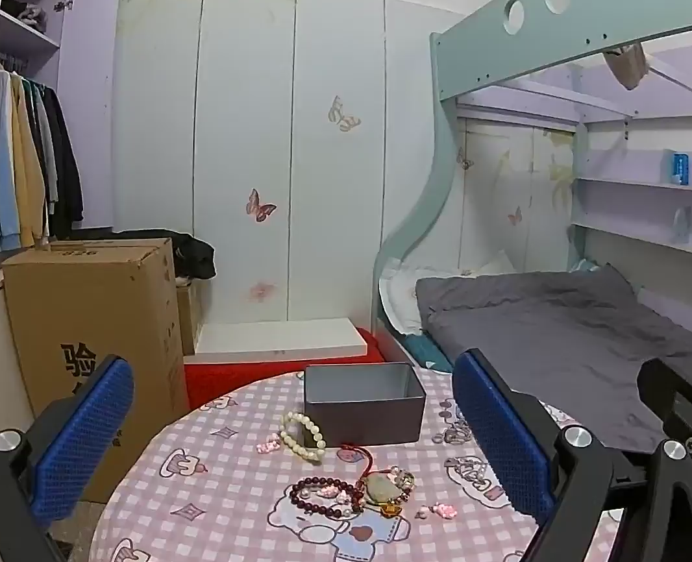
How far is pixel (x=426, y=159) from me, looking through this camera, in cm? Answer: Roughly 169.0 cm from the viewpoint.
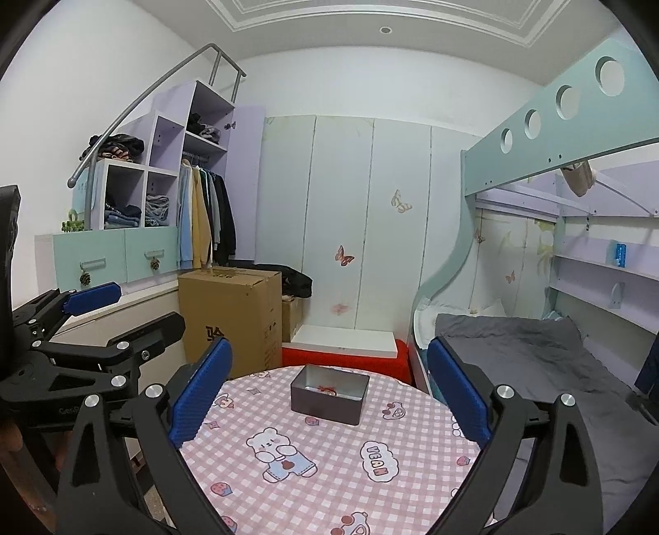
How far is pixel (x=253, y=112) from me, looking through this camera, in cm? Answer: Roughly 154.0 cm from the viewpoint.
